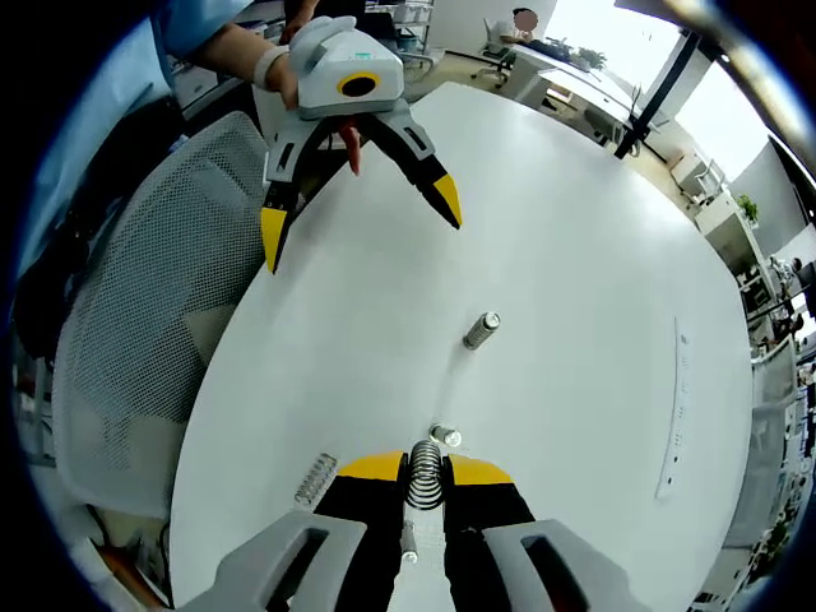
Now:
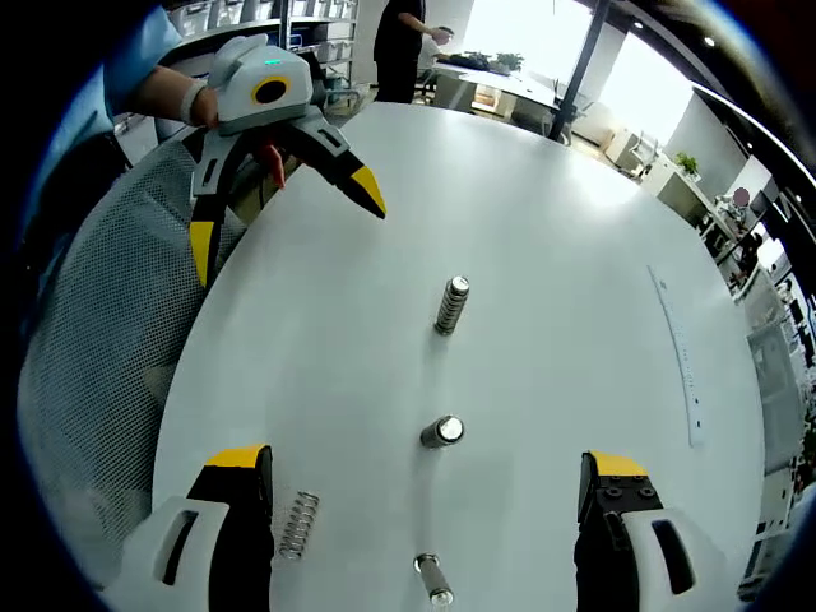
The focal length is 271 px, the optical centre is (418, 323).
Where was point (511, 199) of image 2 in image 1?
[564, 222]
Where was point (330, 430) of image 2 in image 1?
[359, 410]
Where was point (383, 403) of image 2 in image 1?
[406, 397]
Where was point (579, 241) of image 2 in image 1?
[617, 279]
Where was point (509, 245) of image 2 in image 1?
[549, 272]
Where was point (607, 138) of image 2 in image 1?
[676, 157]
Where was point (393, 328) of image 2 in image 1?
[428, 334]
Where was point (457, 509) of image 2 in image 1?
hidden
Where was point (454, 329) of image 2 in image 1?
[479, 346]
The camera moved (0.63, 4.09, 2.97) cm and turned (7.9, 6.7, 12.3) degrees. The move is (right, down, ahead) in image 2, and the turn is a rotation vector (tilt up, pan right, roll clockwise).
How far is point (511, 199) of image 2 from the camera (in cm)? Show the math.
Same point in image 1: (564, 222)
Lens distortion: too large to triangulate
Depth by eye ~ 33.6 cm
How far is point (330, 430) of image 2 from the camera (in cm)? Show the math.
Same point in image 1: (359, 410)
Lens distortion: too large to triangulate
Depth by eye ~ 17.1 cm
